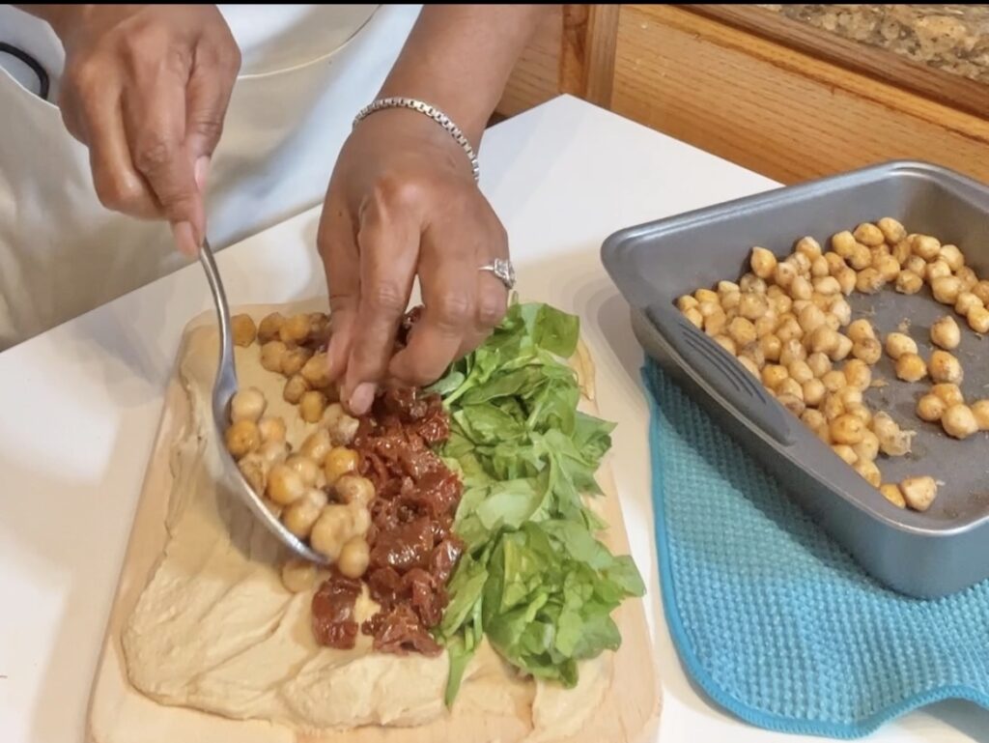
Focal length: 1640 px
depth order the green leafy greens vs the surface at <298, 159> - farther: surface at <298, 159>
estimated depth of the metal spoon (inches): 29.8
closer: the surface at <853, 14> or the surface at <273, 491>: surface at <273, 491>
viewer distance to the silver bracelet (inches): 30.1
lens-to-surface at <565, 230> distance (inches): 37.5
